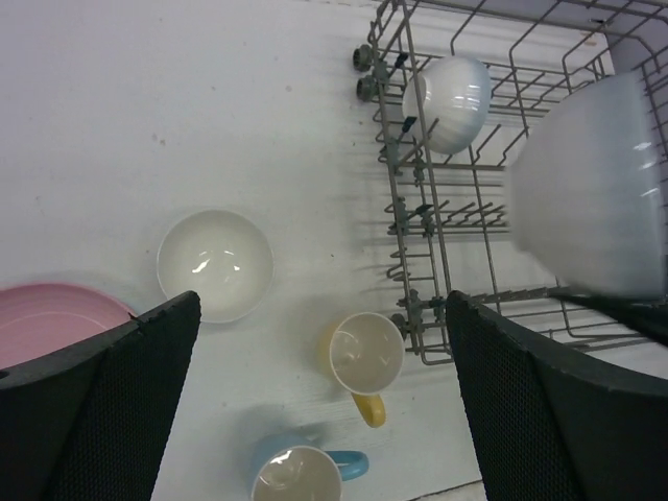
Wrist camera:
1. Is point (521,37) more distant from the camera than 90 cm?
No.
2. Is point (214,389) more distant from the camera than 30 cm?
Yes.
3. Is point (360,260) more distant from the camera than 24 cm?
Yes.
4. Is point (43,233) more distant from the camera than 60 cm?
No.
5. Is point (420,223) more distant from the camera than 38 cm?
Yes.
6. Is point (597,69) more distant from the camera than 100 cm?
No.
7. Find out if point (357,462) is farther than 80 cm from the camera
No.
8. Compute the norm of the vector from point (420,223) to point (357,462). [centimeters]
About 30.3 cm, straight-line.
